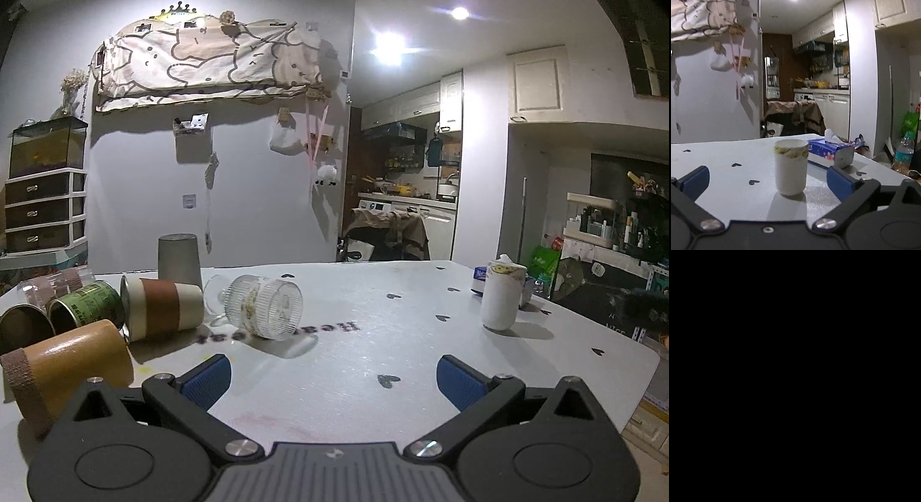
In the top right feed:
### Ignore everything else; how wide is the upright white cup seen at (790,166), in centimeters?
5.9 centimeters or so.

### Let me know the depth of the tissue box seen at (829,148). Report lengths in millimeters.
456 millimeters, roughly.

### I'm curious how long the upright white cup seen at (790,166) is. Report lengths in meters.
Around 0.111 meters long.

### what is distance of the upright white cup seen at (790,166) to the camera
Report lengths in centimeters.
Close to 34.1 centimeters.

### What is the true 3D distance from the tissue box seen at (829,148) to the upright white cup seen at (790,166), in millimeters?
About 157 millimeters apart.

